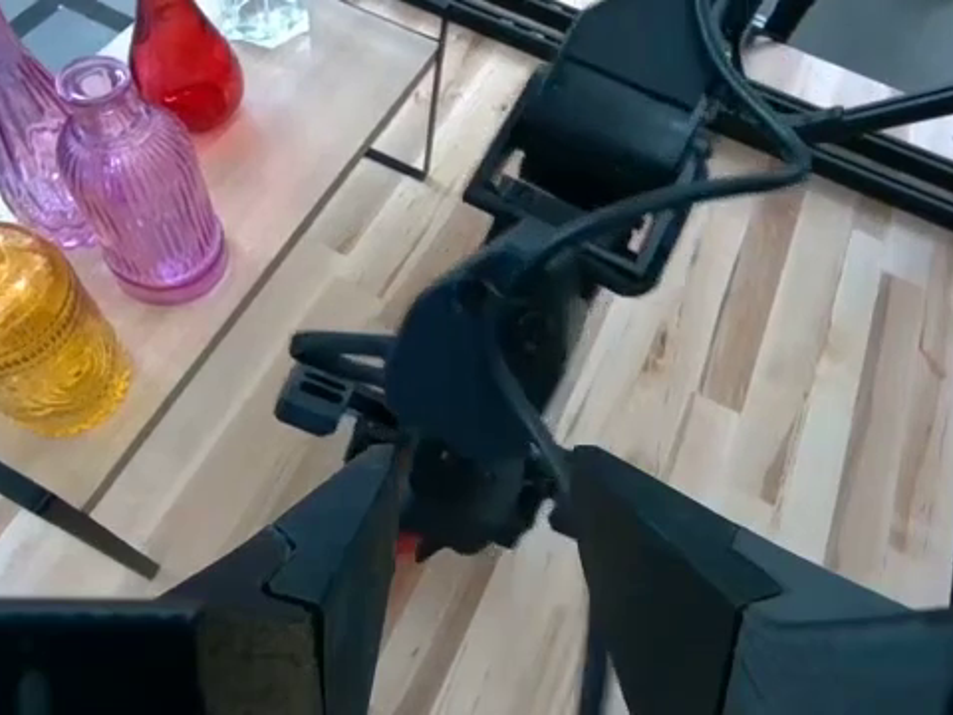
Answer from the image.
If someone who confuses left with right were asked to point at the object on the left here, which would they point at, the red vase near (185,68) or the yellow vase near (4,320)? the red vase
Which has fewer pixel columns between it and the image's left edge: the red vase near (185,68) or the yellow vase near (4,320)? the yellow vase
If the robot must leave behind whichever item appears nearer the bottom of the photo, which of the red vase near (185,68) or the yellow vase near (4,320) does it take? the red vase
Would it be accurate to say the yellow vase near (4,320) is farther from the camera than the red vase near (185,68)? no
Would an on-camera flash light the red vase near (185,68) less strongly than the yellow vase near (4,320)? yes
